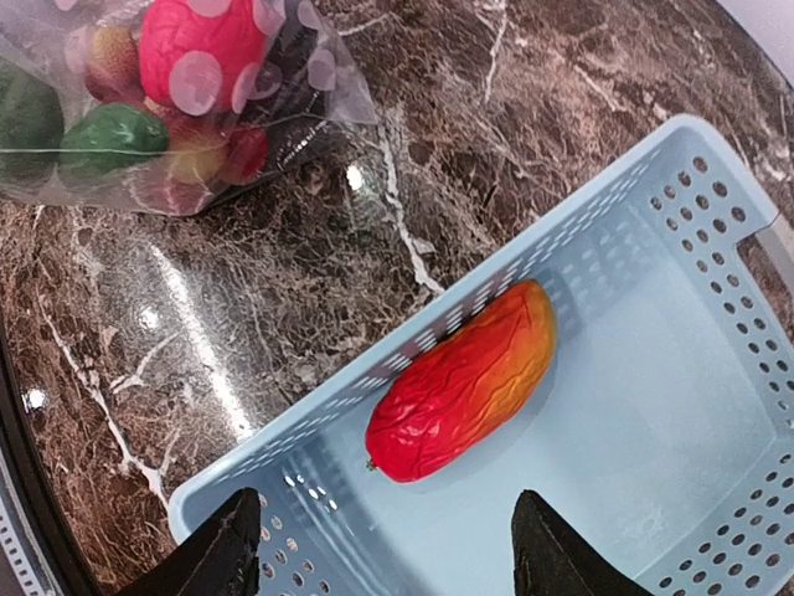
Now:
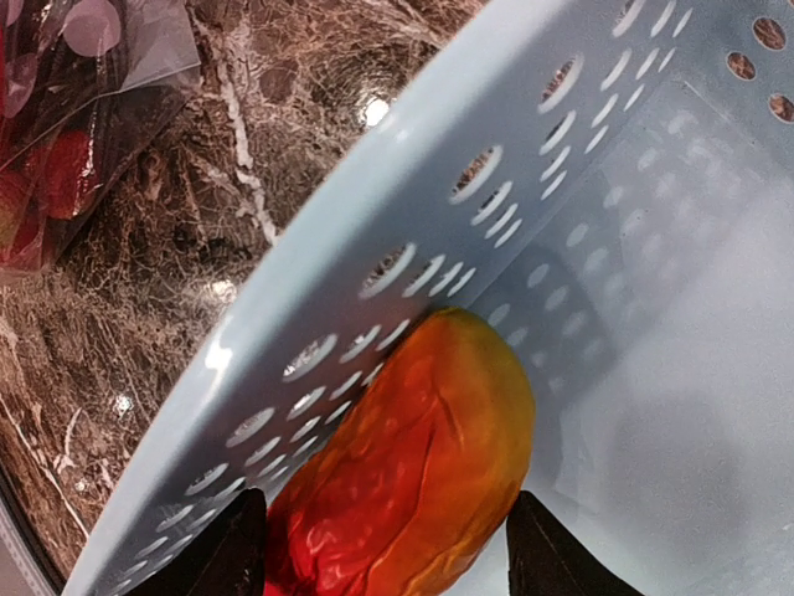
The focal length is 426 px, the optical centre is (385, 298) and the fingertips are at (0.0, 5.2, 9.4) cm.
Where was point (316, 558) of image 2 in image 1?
[451, 371]
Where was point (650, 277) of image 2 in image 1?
[600, 294]
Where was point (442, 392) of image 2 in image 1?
[527, 303]
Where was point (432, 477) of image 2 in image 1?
[518, 340]
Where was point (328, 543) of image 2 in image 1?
[461, 364]
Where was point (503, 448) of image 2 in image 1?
[544, 336]
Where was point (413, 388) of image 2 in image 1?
[511, 303]
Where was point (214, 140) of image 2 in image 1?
[370, 171]
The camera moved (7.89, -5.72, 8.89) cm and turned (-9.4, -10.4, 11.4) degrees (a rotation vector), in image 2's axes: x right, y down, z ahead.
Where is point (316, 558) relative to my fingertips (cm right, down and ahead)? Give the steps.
In image 1: (451, 371)
Lens distortion: too large to triangulate
Depth by eye ≈ 7.4 cm
Right of the camera ≈ -1.4 cm
Down from the camera ≈ 5.2 cm
From the fingertips = (right, down, depth) - fingertips = (-1.4, 5.2, 7.4) - (0.0, 5.2, 9.4) = (-1.4, 0.0, -2.0) cm
Between the fingers? yes
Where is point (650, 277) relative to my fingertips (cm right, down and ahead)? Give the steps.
In image 1: (600, 294)
Lens distortion: noticeable, but triangulation still works here
With the camera's turn undone = (600, 294) rotated by (9.4, 10.4, -11.4) degrees = (702, 161)
Shift in y = 161 - 277 = -116 px
Pixels from centre = 161 - 298 = -137 px
Depth = (focal length × move down - pixels from centre × move ahead) / shift = (426 × (-5.72) - (-137) × 8.89) / (-116) = (-2436.72 - (-1217.93)) / (-116) = -1218.79 / (-116) = 10.5 cm
Right of the camera ≈ 7.6 cm
Down from the camera ≈ -0.6 cm
From the fingertips = (right, down, depth) - fingertips = (7.6, -0.6, 10.5) - (0.0, 5.2, 9.4) = (7.6, -5.8, 1.1) cm
Between the fingers? no
